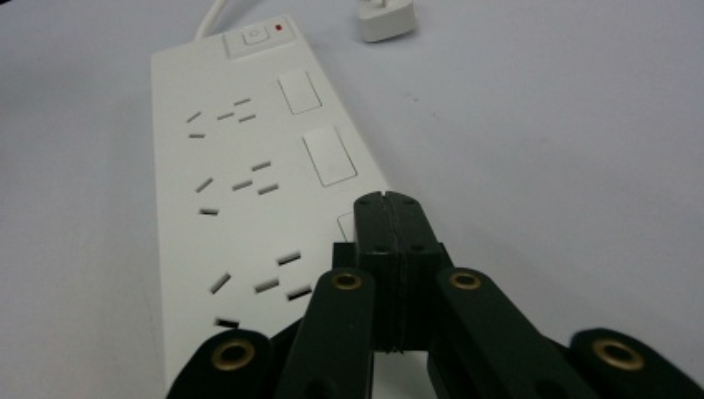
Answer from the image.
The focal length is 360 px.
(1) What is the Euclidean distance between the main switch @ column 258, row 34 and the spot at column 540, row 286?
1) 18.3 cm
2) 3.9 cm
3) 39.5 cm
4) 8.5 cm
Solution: 1)
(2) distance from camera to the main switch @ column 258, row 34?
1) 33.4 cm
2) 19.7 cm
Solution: 2)
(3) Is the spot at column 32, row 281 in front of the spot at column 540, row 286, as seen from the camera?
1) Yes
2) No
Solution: 2)
